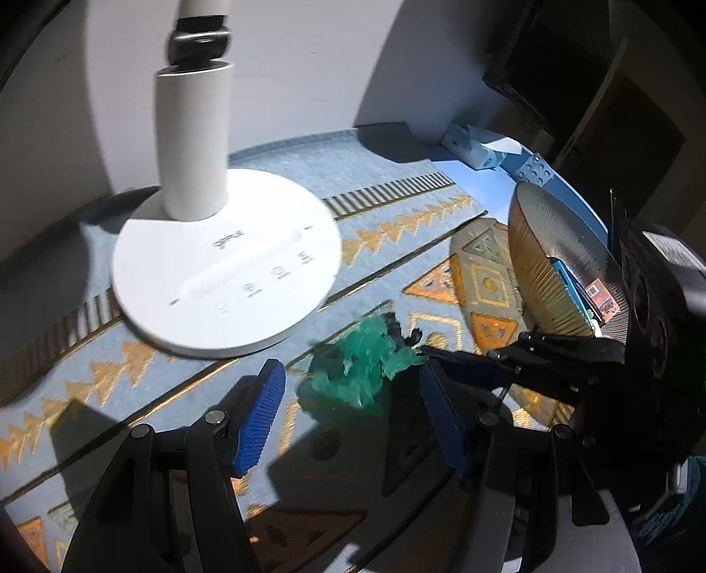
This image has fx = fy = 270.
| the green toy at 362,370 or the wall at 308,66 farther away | the wall |
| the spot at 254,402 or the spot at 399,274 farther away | the spot at 399,274 |
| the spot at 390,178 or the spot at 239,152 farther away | the spot at 390,178 |
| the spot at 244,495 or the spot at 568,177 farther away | the spot at 568,177 |
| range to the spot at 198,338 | 118 mm |
